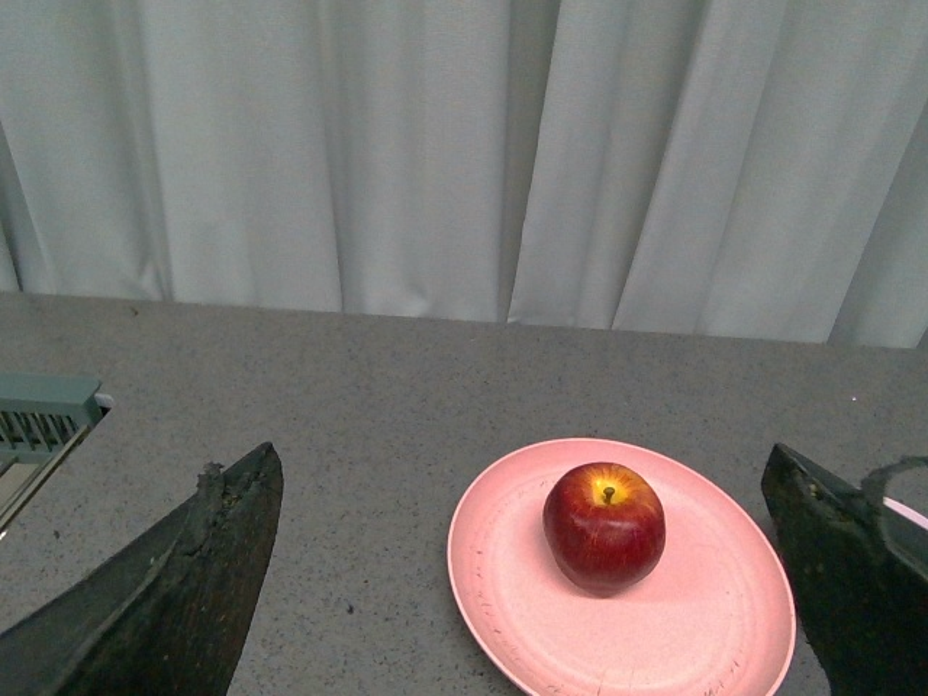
If a marble started at the plate at (703,627) and rolled straight toward the right edge of the photo, would it cross the photo's centre line? Format: JSON

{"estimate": "no"}

If I widen the canvas only on the side where the apple lies relative to the gripper, do I extend the right or left edge? Format: JSON

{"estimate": "right"}

